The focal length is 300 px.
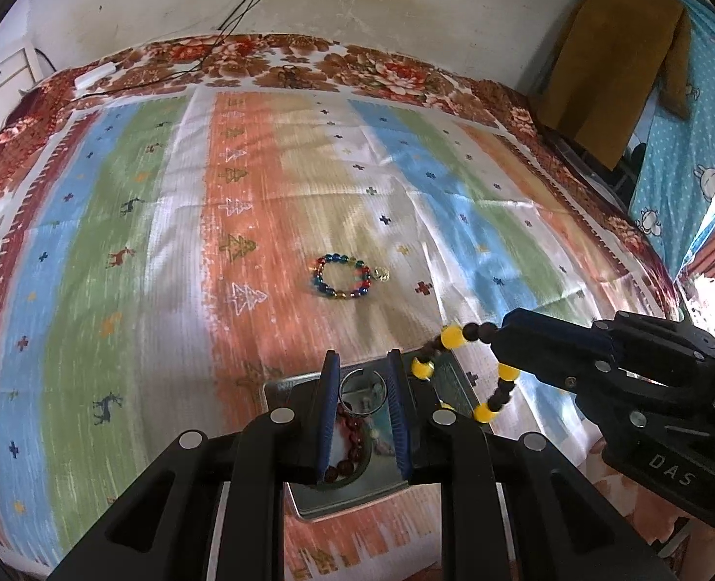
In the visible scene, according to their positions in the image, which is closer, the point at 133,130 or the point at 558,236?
the point at 133,130

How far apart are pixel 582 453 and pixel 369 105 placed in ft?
2.64

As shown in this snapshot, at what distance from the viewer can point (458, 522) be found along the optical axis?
0.143 feet

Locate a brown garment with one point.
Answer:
(616,53)

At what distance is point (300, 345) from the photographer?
259mm

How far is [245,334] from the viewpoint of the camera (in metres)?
0.25

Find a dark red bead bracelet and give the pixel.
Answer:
(350, 454)

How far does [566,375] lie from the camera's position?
0.09m

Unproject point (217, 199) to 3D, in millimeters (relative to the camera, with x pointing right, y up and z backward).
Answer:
(-177, 114, -337)

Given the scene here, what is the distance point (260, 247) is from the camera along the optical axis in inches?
12.38

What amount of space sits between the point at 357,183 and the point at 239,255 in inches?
8.27

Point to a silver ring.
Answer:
(363, 391)

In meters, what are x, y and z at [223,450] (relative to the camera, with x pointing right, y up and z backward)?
(-0.036, -0.043, -0.067)

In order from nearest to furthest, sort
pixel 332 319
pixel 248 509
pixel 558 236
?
pixel 248 509 < pixel 332 319 < pixel 558 236

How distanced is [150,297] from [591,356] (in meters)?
0.32

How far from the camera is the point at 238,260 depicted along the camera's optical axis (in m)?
0.29

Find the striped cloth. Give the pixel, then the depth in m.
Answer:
(162, 259), 0.265 m

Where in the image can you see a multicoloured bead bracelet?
(344, 277)

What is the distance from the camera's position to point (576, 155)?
893mm

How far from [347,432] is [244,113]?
22.20 inches

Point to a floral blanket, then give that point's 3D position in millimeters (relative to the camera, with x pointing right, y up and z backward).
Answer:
(308, 58), at (-151, 700, -701)

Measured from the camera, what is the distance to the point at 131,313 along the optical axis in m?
0.22

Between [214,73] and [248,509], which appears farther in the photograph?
[214,73]
